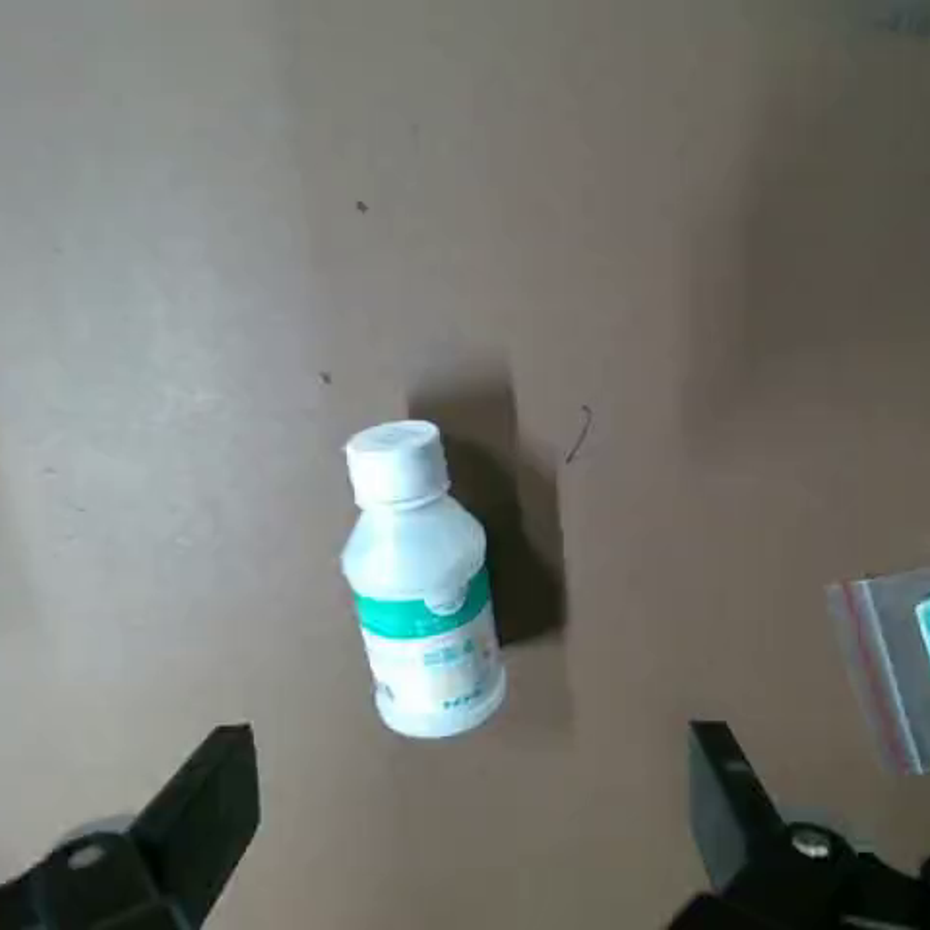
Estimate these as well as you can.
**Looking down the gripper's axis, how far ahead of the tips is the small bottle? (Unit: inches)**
2.9 in forward.

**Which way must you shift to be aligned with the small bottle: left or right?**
Easy: left.

